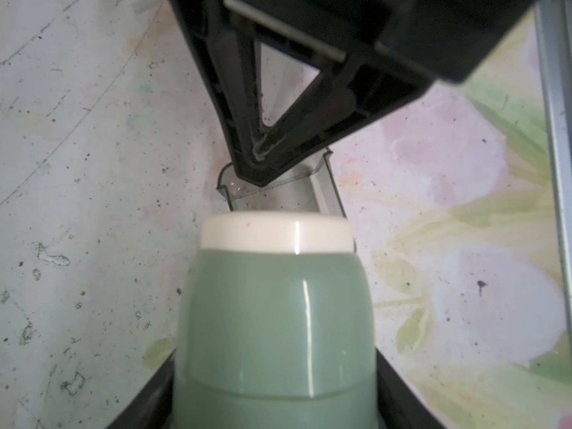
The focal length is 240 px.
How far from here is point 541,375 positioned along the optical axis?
0.445ft

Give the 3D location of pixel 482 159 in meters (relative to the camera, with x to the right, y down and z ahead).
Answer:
(0.116, -0.031, 0.148)

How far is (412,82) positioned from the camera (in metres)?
0.05

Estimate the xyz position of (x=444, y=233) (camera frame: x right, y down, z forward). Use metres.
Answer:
(0.090, 0.010, 0.142)

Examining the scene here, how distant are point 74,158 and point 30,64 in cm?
7.1

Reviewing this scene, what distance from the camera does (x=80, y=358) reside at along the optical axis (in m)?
0.13

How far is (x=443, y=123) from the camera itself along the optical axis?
149 mm

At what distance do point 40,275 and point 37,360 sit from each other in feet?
0.14

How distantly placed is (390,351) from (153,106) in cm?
19.2

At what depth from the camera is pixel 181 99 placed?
14.6cm

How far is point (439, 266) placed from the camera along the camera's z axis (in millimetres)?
140

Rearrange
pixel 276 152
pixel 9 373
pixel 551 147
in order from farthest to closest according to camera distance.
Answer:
1. pixel 551 147
2. pixel 9 373
3. pixel 276 152

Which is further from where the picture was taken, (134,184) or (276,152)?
(134,184)

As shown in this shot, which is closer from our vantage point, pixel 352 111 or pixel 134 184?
pixel 352 111

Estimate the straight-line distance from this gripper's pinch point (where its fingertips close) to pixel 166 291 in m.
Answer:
0.07

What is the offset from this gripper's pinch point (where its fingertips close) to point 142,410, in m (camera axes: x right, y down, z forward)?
(-0.030, -0.003, -0.039)

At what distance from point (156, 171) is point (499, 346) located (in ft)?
0.70

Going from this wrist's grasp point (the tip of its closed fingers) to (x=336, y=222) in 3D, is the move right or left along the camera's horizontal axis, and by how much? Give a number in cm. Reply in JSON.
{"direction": "right", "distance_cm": 1.7}

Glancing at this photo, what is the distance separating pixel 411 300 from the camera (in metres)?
0.14

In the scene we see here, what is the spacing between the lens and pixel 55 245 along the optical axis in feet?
0.44

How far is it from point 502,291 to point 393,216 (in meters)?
0.07

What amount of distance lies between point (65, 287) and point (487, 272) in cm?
23.9

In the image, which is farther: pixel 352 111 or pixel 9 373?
pixel 9 373

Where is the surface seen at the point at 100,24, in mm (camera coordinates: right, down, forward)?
(-123, -118, 150)

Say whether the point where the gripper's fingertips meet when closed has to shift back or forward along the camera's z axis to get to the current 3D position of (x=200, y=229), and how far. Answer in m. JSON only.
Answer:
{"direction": "forward", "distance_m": 0.041}

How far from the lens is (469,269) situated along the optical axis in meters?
0.14

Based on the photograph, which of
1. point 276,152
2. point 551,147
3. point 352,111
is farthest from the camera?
point 551,147
